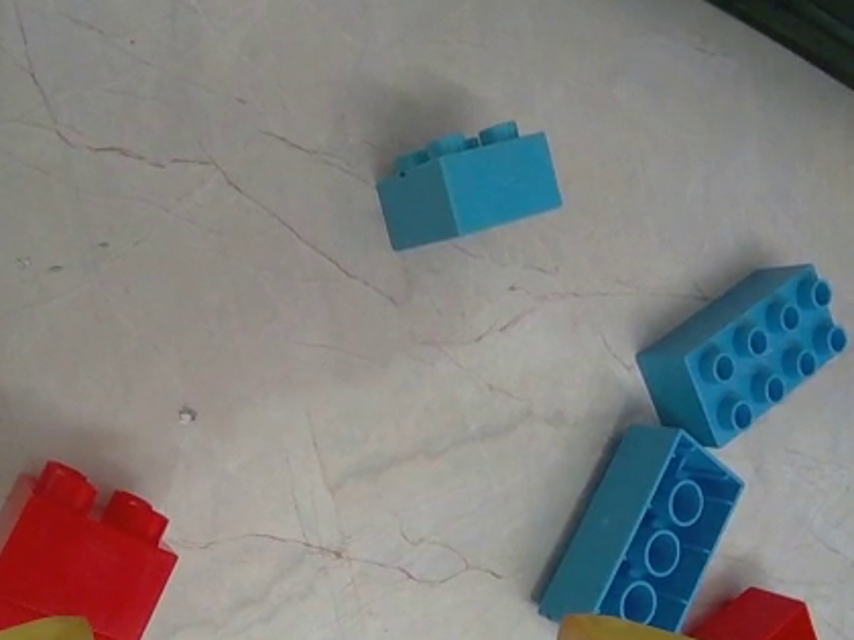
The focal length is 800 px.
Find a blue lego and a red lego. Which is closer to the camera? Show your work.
Blue lego: at (641, 525), depth ≈ 22.9 cm
Red lego: at (66, 571), depth ≈ 14.9 cm
Comparison: 14.9 < 22.9
Closer to the camera: red lego
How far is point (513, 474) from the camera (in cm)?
22.8
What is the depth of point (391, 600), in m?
0.21
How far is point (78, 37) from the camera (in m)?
0.18
